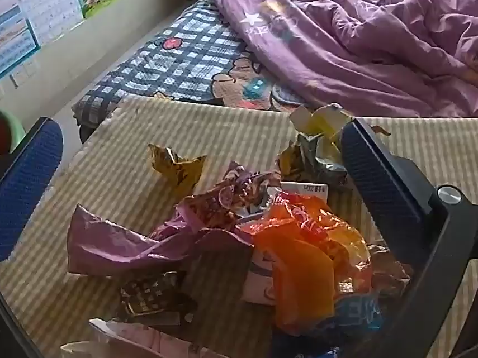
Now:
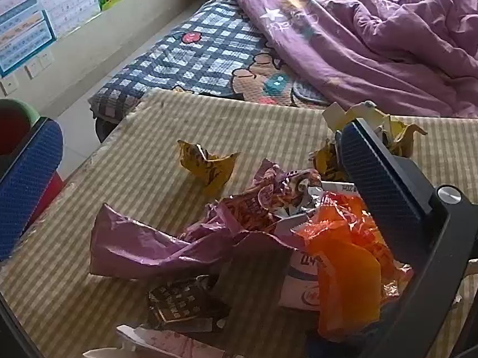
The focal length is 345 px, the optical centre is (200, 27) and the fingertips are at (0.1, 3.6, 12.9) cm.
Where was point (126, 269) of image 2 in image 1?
[100, 267]
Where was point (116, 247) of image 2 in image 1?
[90, 245]
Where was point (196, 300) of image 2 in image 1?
[163, 295]
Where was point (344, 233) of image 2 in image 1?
[294, 230]
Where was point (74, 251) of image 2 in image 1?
[53, 251]
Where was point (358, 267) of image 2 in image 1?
[310, 263]
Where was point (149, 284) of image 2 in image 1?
[122, 281]
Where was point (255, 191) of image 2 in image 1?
[215, 191]
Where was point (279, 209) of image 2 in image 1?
[240, 208]
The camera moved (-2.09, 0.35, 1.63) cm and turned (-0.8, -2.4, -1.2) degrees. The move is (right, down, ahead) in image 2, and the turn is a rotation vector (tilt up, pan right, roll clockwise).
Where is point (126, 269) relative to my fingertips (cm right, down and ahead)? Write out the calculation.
In image 1: (100, 267)
Lens distortion: too large to triangulate
Depth ≈ 23.0 cm
Right of the camera ≈ -6.2 cm
Down from the camera ≈ 20.1 cm
Offset = (right, down, depth) - fingertips = (-6.2, 20.1, 23.0) - (0.1, 3.6, 12.9) = (-6.3, 16.5, 10.1) cm
Between the fingers? no
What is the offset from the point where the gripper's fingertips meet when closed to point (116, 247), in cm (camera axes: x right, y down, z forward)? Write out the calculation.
In image 1: (90, 245)
Lens distortion: too large to triangulate
Depth ≈ 24.1 cm
Right of the camera ≈ -7.1 cm
Down from the camera ≈ 18.5 cm
Offset = (right, down, depth) - fingertips = (-7.1, 18.5, 24.1) - (0.1, 3.6, 12.9) = (-7.2, 14.9, 11.2) cm
Between the fingers? no
